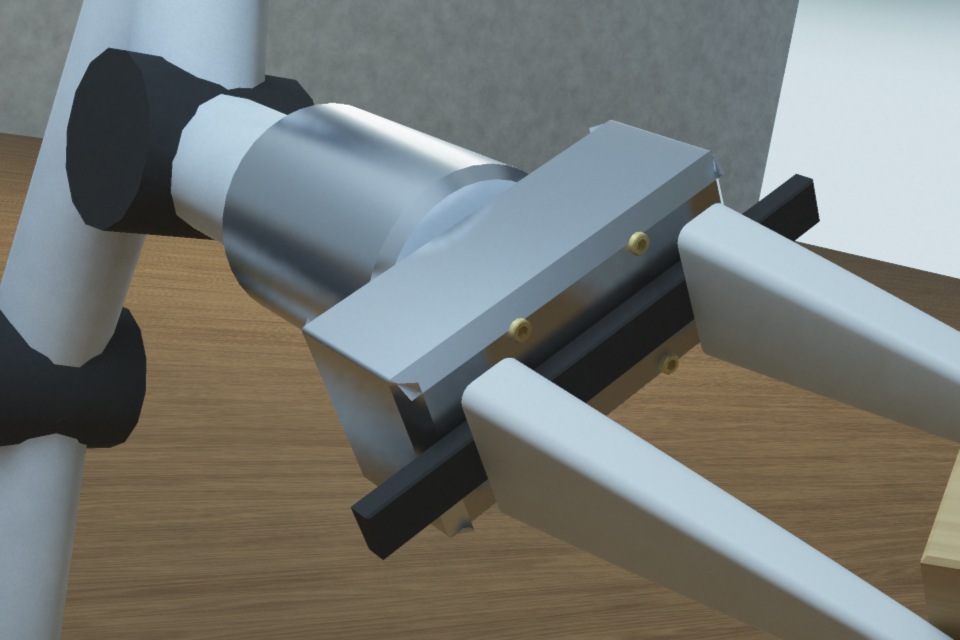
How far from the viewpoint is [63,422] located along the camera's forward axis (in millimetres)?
504

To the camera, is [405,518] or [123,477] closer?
[405,518]

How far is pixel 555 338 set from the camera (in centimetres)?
30.2

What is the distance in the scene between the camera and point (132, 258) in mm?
494

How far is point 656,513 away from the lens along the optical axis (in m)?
0.251

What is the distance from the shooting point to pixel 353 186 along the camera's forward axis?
33.8 cm

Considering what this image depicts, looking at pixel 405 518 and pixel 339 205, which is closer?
pixel 405 518

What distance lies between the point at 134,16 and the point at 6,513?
0.605 feet

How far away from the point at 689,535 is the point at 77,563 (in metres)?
0.665

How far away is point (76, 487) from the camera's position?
0.523 metres

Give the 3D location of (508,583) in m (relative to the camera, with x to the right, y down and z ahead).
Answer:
(0.018, 0.171, 0.946)

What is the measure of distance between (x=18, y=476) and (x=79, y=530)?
414 mm

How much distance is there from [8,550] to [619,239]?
29.7 cm

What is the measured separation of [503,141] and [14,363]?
186.79 inches

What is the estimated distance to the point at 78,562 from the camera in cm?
84.7

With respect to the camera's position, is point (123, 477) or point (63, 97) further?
point (123, 477)

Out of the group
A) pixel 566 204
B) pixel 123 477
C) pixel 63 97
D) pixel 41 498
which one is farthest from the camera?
pixel 123 477

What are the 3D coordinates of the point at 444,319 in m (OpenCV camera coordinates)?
(-0.007, 0.000, 0.295)

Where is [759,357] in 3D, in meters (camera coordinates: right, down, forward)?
(0.059, 0.008, 0.306)

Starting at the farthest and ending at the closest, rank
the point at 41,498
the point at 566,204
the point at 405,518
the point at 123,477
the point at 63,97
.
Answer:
the point at 123,477
the point at 41,498
the point at 63,97
the point at 566,204
the point at 405,518

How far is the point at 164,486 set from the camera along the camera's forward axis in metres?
1.026

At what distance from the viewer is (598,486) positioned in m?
0.260

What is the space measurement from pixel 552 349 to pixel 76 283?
0.236 m
